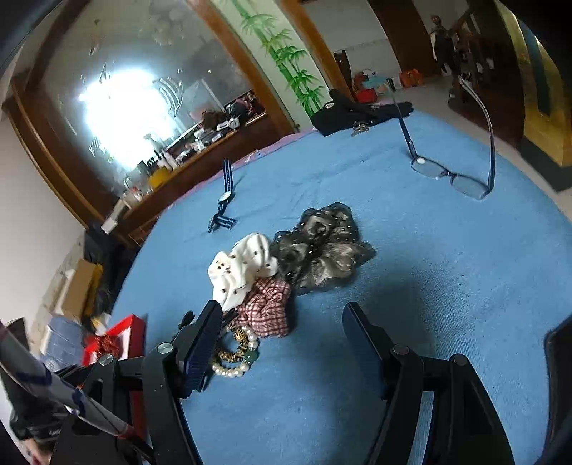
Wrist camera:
1. With one ping from a sonar on the camera, would it pick up the echo off the dark scrunchie @ [322, 247] before the one off the blue-strapped watch?
yes
2. Is there more horizontal room between the blue table cloth @ [429, 272] and the right edge of the photo than between it and the left edge?
no
3. If the blue-strapped watch were spun around to face directly away from the dark scrunchie @ [322, 247], which side of the picture would it be facing, left or right?
left
